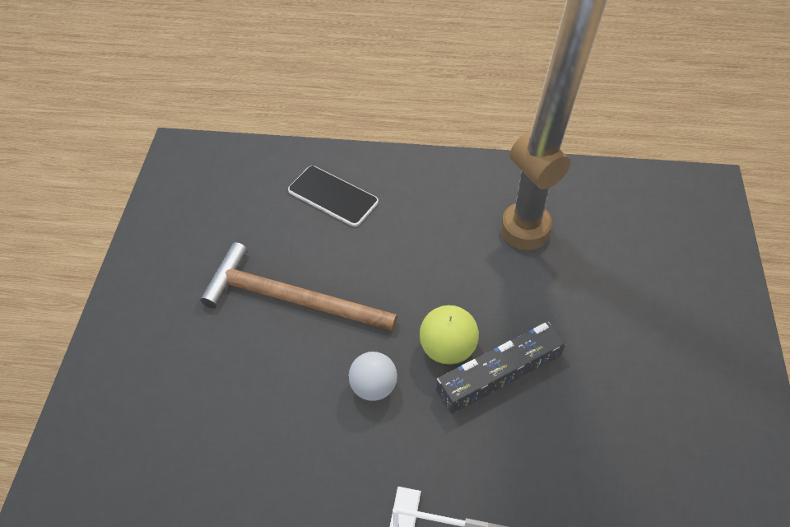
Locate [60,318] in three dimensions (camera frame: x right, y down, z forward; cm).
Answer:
(-88.1, 14.4, 197.2)

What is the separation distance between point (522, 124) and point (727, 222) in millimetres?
1222

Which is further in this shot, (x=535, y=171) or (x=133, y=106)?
(x=133, y=106)

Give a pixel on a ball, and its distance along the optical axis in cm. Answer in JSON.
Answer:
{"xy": [373, 375], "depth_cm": 99.8}

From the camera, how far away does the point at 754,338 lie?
1.098m

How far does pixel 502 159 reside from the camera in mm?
1315

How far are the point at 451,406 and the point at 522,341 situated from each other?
0.454ft

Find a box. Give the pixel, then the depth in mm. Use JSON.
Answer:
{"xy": [499, 366], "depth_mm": 1032}

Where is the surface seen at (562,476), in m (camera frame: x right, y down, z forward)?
(0.219, 0.278, 0.979)

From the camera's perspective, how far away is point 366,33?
2663 millimetres

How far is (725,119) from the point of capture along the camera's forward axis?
2.384 meters

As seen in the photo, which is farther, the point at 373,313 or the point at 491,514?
the point at 373,313

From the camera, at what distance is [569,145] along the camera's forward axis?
7.628 ft

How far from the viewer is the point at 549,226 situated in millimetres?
1182

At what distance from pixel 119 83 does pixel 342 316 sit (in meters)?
1.776

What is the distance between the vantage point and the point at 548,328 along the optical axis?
42.01 inches

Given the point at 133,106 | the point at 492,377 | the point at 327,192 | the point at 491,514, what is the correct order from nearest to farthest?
1. the point at 491,514
2. the point at 492,377
3. the point at 327,192
4. the point at 133,106

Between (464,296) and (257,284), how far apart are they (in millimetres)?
316

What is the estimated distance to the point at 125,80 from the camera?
8.294 ft
